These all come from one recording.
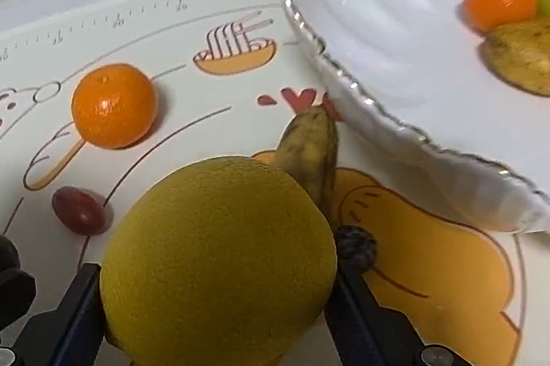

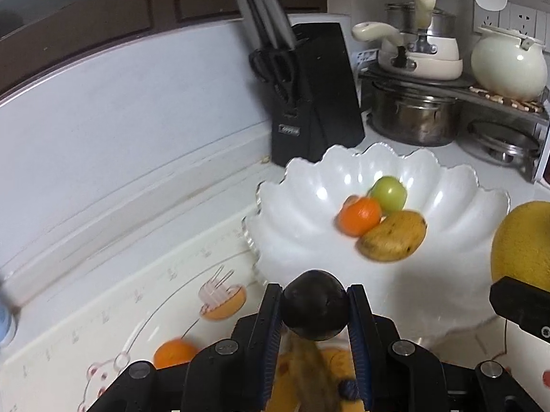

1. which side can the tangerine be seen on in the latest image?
Right.
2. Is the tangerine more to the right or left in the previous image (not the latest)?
Left.
